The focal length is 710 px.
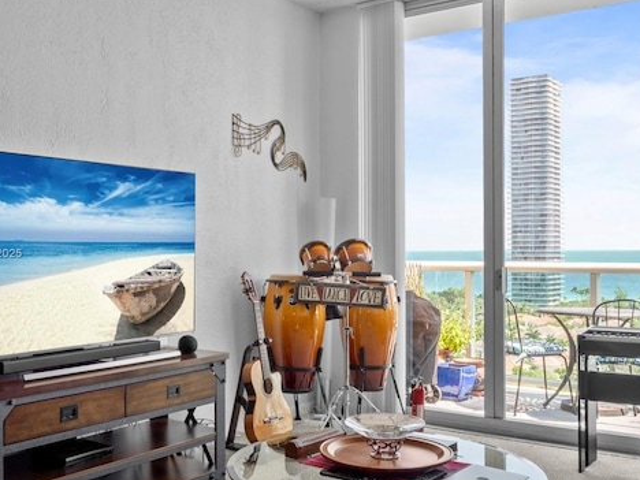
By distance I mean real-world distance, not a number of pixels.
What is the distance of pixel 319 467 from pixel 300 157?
2966 millimetres

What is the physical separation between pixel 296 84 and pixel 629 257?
7.72ft

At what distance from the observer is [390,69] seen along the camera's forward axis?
15.7 feet

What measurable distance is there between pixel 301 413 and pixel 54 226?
2.35 metres

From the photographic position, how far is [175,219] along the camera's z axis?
355cm

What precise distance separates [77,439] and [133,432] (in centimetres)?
32

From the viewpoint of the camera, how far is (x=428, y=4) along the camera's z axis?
15.6ft

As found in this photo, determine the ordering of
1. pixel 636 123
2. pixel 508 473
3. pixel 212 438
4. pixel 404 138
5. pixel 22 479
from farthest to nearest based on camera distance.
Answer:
pixel 404 138, pixel 636 123, pixel 212 438, pixel 22 479, pixel 508 473

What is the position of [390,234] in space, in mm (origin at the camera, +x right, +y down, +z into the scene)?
(465, -35, 4738)

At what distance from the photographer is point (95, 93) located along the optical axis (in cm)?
339

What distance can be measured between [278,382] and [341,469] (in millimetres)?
1628

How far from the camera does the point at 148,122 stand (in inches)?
145

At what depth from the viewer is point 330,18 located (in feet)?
16.5

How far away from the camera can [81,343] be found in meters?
2.98

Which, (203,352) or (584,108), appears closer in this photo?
(203,352)

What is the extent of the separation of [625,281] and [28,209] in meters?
3.20

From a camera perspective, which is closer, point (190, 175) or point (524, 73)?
point (190, 175)

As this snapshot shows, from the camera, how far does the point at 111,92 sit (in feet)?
11.4

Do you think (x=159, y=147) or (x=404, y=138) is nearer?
(x=159, y=147)

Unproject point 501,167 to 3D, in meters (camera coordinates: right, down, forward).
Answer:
(1.11, -0.45, 4.45)

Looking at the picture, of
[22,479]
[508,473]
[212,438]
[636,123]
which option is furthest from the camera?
[636,123]

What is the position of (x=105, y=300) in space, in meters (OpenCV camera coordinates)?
(-0.96, 0.27, 3.14)

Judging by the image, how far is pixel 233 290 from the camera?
4.22 metres
